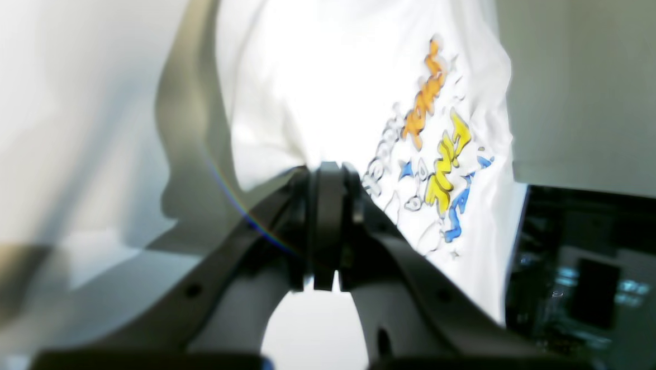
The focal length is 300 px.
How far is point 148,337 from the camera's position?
5.2 cm

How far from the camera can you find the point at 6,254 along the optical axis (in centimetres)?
11.0

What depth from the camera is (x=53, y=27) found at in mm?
117

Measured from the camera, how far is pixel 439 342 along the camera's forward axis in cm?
5.5

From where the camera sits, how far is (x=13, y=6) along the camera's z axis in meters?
0.109

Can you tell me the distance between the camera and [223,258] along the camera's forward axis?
7.4 cm

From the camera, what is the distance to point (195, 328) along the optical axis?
54 mm

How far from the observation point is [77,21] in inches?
4.77
